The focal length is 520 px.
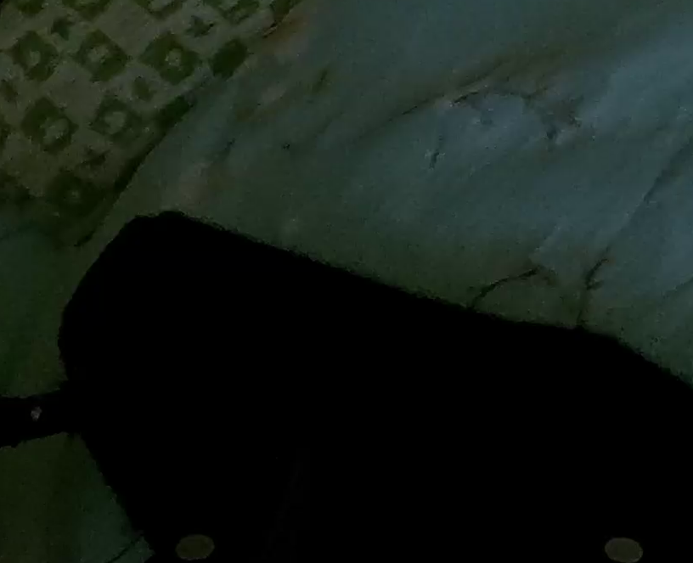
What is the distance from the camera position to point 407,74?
0.284 metres

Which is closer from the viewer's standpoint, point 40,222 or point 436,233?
point 436,233

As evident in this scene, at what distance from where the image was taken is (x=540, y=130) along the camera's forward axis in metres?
0.227

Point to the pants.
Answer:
(455,435)

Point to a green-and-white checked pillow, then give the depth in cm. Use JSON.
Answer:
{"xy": [115, 36], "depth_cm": 34.6}

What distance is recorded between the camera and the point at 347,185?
27.5 centimetres

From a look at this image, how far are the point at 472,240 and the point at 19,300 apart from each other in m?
0.338

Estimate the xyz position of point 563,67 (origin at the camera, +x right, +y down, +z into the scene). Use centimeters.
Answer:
(10.5, -10.9, 23.0)

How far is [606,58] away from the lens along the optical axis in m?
0.217

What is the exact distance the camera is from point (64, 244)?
0.384 meters

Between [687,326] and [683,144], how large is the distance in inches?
3.18

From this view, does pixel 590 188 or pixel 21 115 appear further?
pixel 21 115

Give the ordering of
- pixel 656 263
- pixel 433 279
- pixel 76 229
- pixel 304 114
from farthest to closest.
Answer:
pixel 76 229 > pixel 304 114 > pixel 433 279 > pixel 656 263

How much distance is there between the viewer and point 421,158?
0.256m

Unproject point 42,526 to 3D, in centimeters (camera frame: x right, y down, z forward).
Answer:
(-18.9, 14.2, 25.3)

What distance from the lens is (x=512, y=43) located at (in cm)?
25.1

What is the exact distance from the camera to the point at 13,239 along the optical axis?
1.254 ft

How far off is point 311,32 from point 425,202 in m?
0.191

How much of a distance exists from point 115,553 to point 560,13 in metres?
0.370
